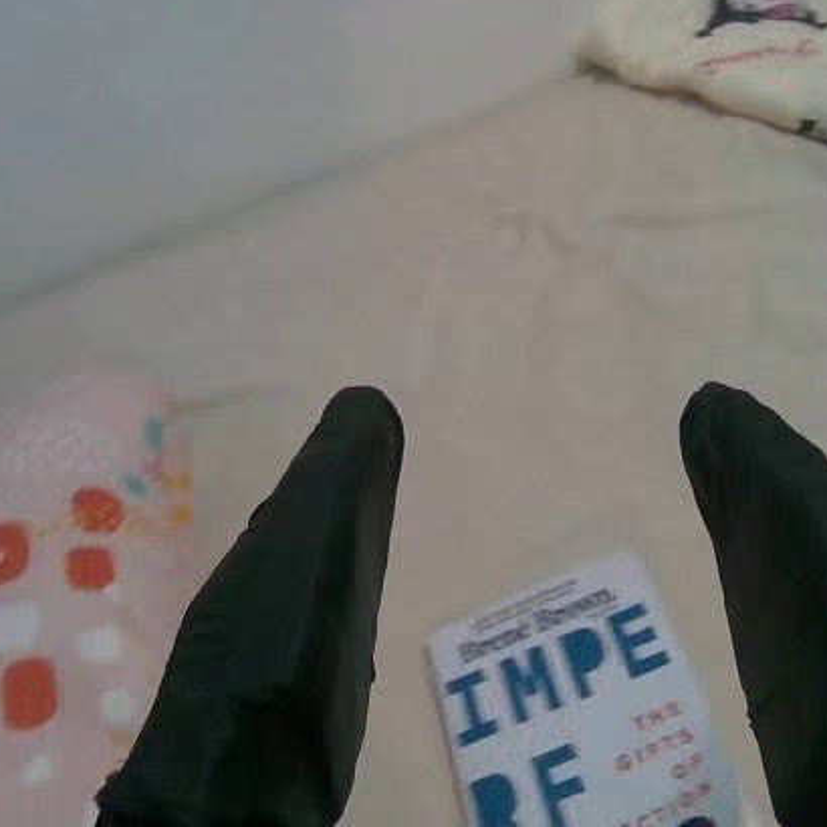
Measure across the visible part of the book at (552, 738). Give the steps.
Physical size ≈ 14.2 cm
Endpoints: (458, 775), (695, 682)
Size in pixels = √((695 - 458)² + (775 - 682)²) = 255 px
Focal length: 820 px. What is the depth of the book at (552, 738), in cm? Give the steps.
Depth = focal length · physical size / size in pixels = 820 · 14.2 / 255 = 45.7 cm
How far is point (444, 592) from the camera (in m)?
0.545
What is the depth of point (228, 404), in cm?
72.9
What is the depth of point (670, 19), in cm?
112.0
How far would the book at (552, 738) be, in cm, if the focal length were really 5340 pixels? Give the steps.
Depth = focal length · physical size / size in pixels = 5340 · 14.2 / 255 = 297.4 cm
